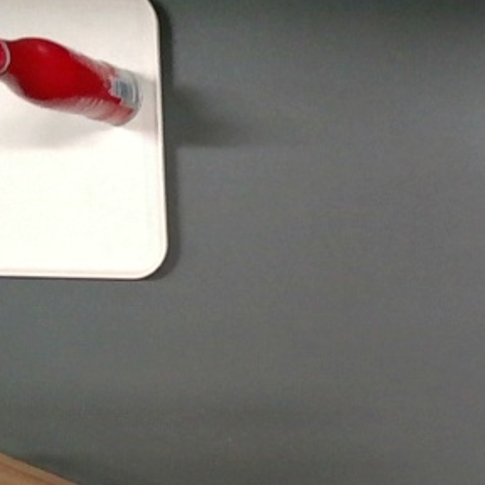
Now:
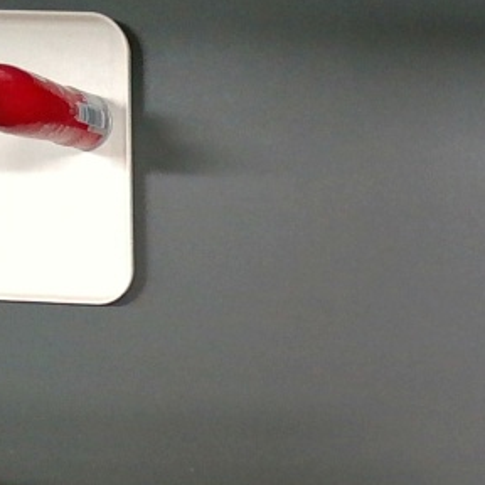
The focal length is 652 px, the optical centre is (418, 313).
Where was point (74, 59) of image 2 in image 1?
[103, 33]
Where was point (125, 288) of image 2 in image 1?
[159, 262]
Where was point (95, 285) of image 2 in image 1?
[129, 260]
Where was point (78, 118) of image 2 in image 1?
[111, 92]
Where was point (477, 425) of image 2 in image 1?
out of view
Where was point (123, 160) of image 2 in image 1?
[155, 134]
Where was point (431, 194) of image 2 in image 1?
[463, 162]
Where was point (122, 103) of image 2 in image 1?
[151, 77]
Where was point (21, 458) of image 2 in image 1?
[61, 432]
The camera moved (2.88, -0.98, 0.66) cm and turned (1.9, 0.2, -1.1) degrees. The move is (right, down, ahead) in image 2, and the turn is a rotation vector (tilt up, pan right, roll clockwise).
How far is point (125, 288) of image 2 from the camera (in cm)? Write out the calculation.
In image 1: (159, 262)
Lens distortion: small
With the camera's turn undone = (159, 262) rotated by (-1.9, -0.2, 1.1) degrees = (158, 279)
Parallax in x = 158 − 125 = 33 px
Pixels from centre = 158 − 418 = -260 px
Depth = (focal length × move right − pixels from centre × move ahead) / parallax = (652 × 2.88 − (-260) × 0.66) / 33 = (1877.76 − (-171.6)) / 33 = 2049.36 / 33 = 62.1 cm
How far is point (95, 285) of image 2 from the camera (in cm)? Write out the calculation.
In image 1: (129, 260)
Lens distortion: small
With the camera's turn undone = (129, 260) rotated by (-1.9, -0.2, 1.1) degrees = (128, 276)
Parallax in x = 128 − 95 = 33 px
Pixels from centre = 128 − 418 = -290 px
Depth = (focal length × move right − pixels from centre × move ahead) / parallax = (652 × 2.88 − (-290) × 0.66) / 33 = (1877.76 − (-191.4)) / 33 = 2069.16 / 33 = 62.7 cm
